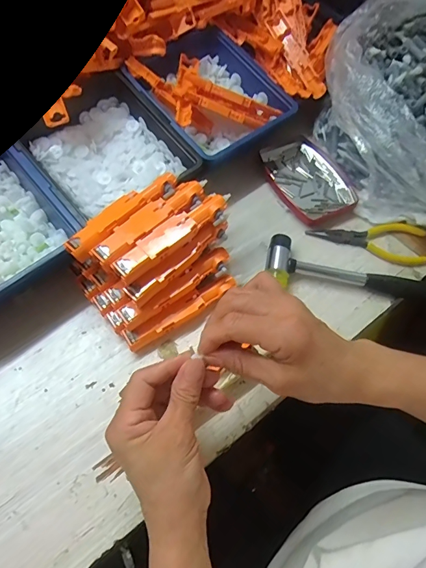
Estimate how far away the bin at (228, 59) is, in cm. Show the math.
Opposite edges: (168, 44), (260, 140)
Physical span ≈ 16.3 cm
Span in pixels = √((260 - 168)² + (140 - 44)²) = 133 px
Focal length ≈ 390 px
Distance = focal length × physical span / span in pixels = 390 × 16.3 / 133 = 47.8 cm
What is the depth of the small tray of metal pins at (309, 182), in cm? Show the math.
Opposite edges: (279, 146), (334, 219)
Physical span ≈ 11.0 cm
Span in pixels = √((334 - 279)² + (219 - 146)²) = 91 px
Distance = focal length × physical span / span in pixels = 390 × 11.0 / 91 = 47.1 cm
